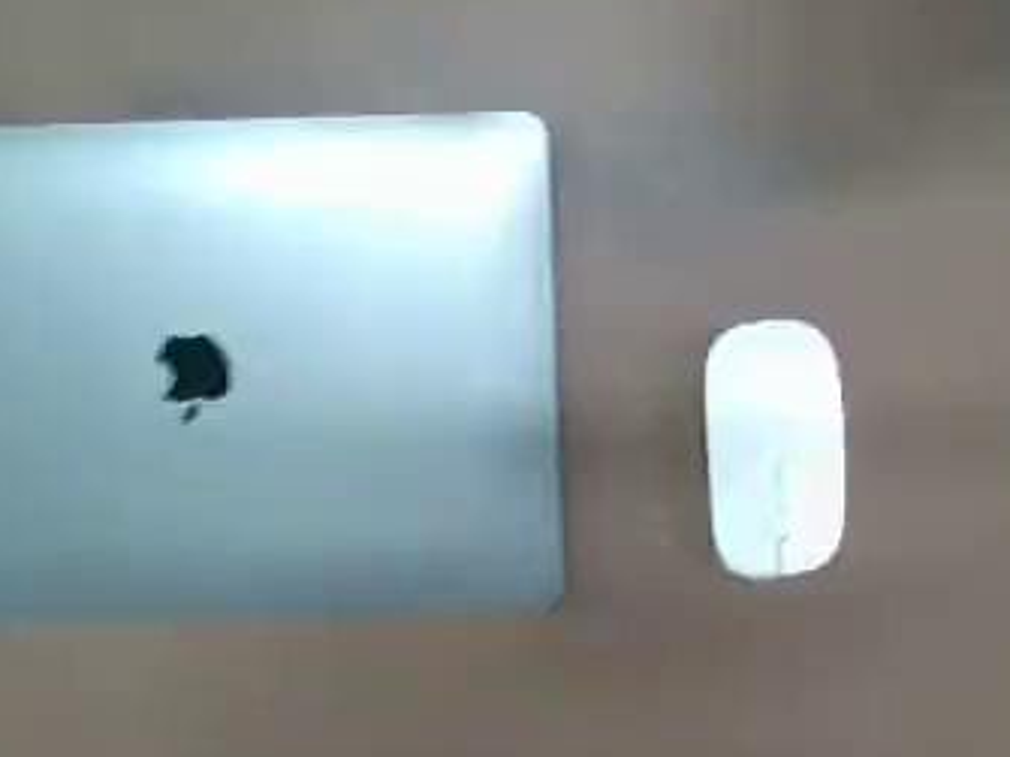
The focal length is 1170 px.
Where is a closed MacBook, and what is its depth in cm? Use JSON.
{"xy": [182, 369], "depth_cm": 49.2}
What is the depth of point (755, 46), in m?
0.483
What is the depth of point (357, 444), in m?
0.500
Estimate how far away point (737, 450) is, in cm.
50.1
